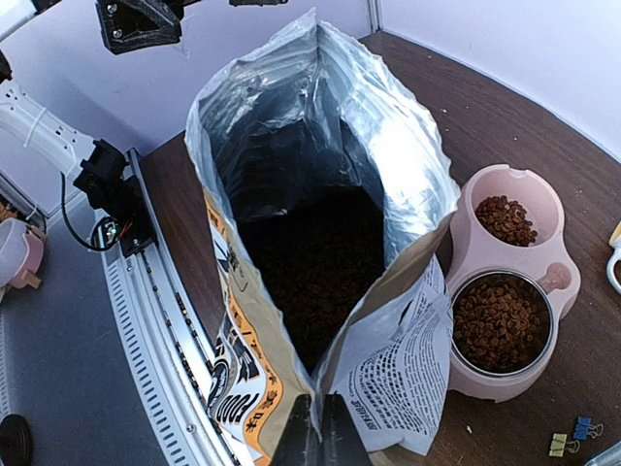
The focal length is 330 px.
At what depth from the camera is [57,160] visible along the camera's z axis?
1.264 feet

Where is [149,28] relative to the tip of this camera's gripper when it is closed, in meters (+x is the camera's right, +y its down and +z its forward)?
(-0.115, -0.192, 0.084)

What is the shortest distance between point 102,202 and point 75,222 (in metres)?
0.216

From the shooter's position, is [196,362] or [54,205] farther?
[54,205]

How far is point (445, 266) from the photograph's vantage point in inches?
15.14

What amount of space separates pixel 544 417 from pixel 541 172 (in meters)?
0.360

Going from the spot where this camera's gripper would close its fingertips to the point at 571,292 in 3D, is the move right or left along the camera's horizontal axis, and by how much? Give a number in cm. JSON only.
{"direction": "right", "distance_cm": 27.8}

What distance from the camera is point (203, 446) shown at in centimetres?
31.4

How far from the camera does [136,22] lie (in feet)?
0.579

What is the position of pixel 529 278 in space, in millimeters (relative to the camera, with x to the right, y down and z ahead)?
(232, 52, 304)

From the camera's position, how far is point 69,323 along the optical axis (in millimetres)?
439

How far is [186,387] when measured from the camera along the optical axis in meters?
0.358

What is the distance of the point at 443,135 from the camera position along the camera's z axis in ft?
1.666

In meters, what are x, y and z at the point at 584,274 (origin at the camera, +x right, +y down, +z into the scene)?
(0.356, 0.058, 0.332)

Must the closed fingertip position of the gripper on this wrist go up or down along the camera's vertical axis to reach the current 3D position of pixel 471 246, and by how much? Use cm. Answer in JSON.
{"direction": "up", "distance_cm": 3.7}

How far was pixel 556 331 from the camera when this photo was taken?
26.4 cm

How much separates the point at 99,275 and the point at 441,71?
782 mm

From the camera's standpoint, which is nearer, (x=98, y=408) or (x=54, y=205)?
(x=98, y=408)

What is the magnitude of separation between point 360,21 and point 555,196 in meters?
0.711

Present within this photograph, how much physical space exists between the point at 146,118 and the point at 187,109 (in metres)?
0.102

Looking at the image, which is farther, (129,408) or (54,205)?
(54,205)

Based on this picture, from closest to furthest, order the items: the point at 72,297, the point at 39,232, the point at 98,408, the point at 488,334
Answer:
the point at 488,334
the point at 98,408
the point at 72,297
the point at 39,232

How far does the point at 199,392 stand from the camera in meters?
0.355

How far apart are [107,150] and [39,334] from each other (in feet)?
1.201

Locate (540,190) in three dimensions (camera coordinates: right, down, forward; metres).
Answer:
(0.301, -0.053, 0.367)

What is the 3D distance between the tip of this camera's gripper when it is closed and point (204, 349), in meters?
0.341

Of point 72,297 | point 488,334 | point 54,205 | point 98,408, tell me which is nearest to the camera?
point 488,334
